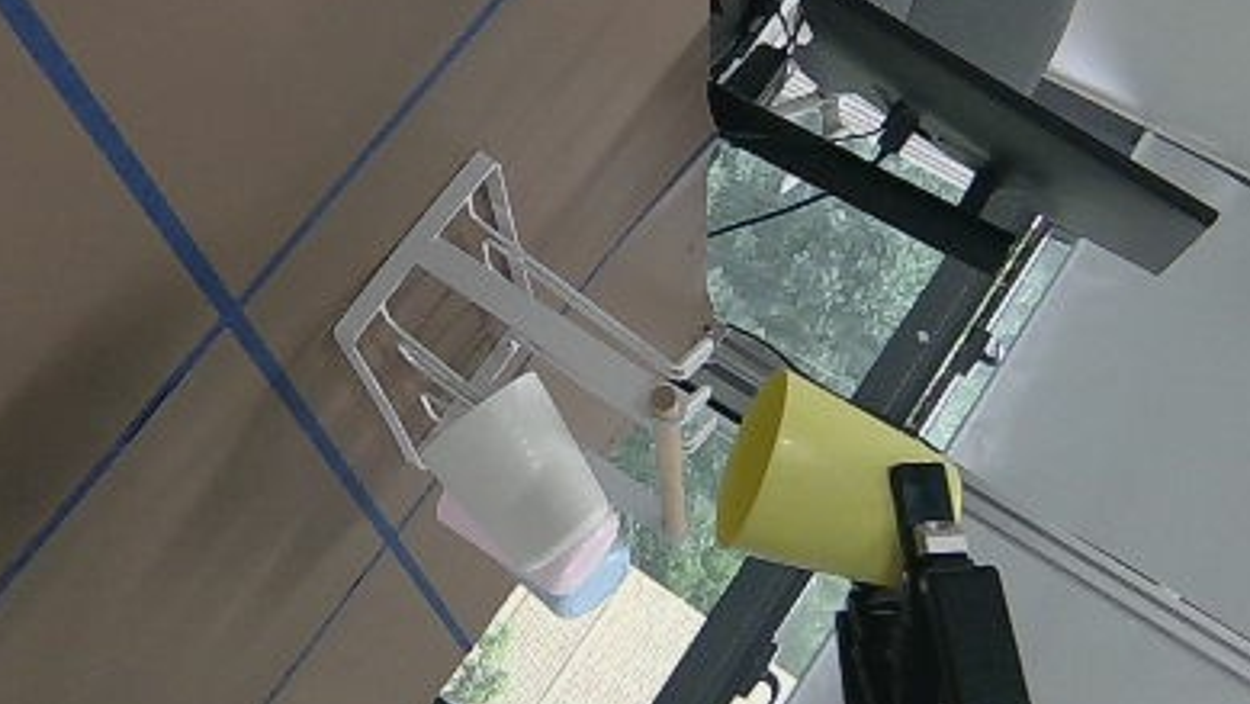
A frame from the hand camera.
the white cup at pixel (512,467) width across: 7 centimetres
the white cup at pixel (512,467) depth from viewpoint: 75 centimetres
